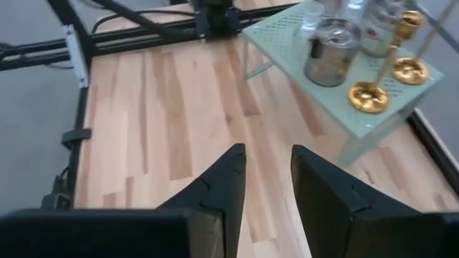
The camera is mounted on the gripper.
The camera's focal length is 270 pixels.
Query: Operator question: is the short gold candlestick located at <368, 96> to the gripper's left in this view? (Y/N)
Result: N
Query: Along the tool's pointing axis, how far past the tip is the short gold candlestick located at <368, 96>?
Result: ~33.3 centimetres
